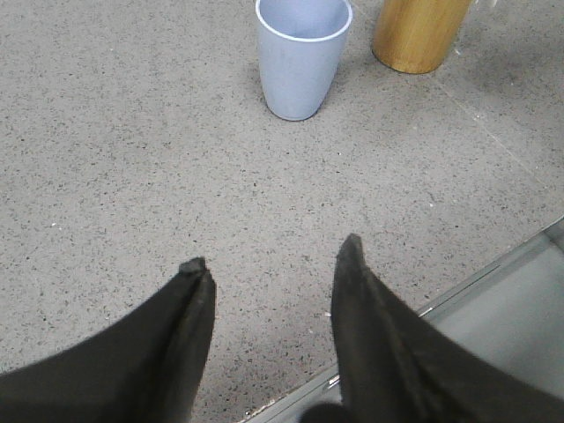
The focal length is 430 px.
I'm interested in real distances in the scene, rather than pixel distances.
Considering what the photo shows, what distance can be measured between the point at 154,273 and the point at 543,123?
15.59 inches

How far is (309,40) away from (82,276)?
0.245 metres

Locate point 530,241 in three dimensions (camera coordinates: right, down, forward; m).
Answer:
(0.207, 0.042, 0.365)

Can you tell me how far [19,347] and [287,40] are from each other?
0.288m

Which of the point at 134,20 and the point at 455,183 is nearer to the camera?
the point at 455,183

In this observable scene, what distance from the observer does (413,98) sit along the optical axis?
0.447m

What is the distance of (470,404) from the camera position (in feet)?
0.198

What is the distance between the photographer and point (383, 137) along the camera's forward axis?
1.362ft

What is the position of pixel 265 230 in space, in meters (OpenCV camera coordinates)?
(-0.014, 0.032, 0.354)

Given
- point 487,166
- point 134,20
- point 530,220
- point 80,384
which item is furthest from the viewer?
point 134,20

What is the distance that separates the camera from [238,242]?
347mm

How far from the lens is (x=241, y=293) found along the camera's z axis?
1.065ft

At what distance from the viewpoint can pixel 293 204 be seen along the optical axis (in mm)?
369

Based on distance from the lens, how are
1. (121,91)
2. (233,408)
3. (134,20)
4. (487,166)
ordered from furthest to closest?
1. (134,20)
2. (121,91)
3. (487,166)
4. (233,408)

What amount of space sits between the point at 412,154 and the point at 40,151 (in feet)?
1.107

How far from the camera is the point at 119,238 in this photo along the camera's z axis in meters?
0.344

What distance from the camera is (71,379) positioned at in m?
0.063

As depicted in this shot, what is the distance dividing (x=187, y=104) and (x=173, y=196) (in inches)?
4.24

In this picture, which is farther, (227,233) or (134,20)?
(134,20)

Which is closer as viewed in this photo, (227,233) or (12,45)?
(227,233)

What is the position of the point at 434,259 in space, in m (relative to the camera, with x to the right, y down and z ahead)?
(0.122, 0.054, 0.349)

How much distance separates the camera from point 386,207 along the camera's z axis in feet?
1.224

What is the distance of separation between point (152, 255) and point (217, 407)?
0.398 feet
